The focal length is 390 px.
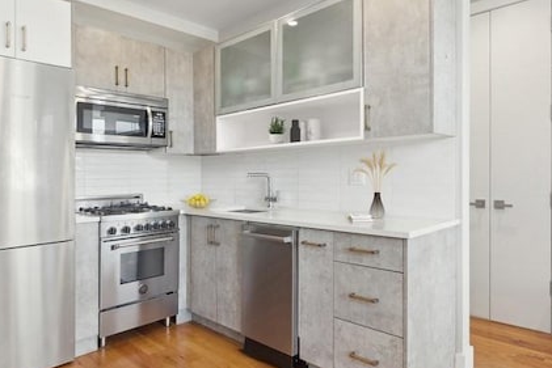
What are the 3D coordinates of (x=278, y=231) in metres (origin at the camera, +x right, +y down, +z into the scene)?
(0.01, 0.31, 2.61)

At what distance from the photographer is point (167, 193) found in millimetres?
3871

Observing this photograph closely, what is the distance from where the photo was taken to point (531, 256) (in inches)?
126

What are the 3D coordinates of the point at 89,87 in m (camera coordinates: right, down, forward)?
(-1.46, -0.76, 2.94)

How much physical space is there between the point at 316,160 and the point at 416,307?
145 centimetres

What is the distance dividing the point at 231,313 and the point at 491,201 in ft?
7.63

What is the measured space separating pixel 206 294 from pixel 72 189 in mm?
1343

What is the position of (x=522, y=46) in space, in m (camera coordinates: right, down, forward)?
(1.96, -1.10, 3.17)

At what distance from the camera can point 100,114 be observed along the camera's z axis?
9.91 ft

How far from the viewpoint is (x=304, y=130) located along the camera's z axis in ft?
10.2

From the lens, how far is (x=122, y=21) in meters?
3.34

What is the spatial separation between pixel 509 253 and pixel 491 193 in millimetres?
500

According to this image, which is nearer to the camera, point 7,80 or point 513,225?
point 7,80

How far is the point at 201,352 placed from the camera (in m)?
2.85

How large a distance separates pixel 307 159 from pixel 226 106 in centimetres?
88

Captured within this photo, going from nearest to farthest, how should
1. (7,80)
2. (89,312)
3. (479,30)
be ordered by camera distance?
(7,80)
(89,312)
(479,30)

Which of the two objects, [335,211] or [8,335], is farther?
[335,211]

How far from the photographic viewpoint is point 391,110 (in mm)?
2348

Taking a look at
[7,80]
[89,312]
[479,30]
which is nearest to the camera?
[7,80]

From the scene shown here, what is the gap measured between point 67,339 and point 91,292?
1.08ft

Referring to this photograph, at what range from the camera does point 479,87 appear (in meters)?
3.40

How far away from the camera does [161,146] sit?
11.4 ft

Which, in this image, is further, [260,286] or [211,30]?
[211,30]
